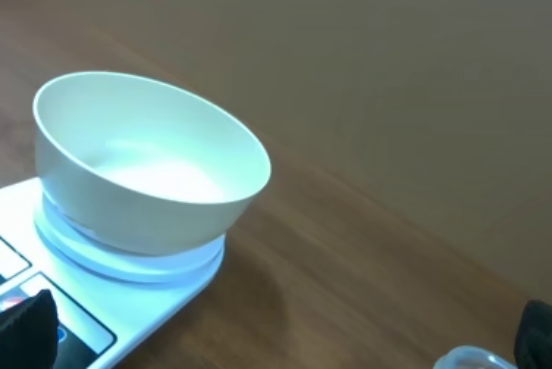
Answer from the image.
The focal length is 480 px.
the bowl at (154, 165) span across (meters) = 0.131
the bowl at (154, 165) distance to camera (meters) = 0.399
